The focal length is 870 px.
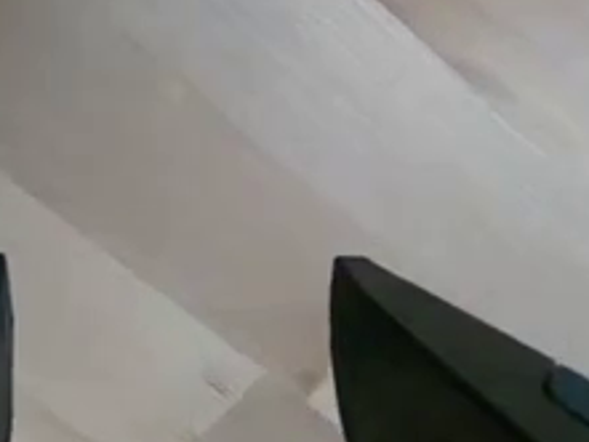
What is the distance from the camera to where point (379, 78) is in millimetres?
230

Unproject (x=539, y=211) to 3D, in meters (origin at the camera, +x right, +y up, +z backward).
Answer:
(0.065, 0.003, -0.254)

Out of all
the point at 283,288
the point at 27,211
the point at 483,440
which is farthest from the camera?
the point at 283,288

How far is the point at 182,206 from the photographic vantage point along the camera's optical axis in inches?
8.97

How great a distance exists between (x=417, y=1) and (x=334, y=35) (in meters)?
0.022

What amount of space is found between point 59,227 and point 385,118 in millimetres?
90

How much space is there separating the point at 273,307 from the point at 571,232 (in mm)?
85

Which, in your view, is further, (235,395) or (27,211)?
(235,395)

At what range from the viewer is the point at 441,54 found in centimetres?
23.2

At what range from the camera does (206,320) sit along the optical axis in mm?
241

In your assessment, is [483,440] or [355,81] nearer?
[483,440]

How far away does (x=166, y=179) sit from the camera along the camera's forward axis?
0.736 feet

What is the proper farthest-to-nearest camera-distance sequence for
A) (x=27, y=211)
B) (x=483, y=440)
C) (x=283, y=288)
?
(x=283, y=288) → (x=27, y=211) → (x=483, y=440)

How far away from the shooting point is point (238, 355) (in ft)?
0.809

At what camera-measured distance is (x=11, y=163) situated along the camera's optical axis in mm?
212

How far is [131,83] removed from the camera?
0.701ft

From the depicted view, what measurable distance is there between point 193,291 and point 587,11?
12.6 centimetres

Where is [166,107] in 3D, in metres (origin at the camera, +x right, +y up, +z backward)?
(-0.033, 0.029, -0.218)

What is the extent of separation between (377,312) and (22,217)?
146mm

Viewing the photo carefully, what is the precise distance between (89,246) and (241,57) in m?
0.064

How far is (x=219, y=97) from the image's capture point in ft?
0.724

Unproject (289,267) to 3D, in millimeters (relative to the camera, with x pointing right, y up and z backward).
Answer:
(-3, -12, -241)

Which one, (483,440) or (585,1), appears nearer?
(483,440)
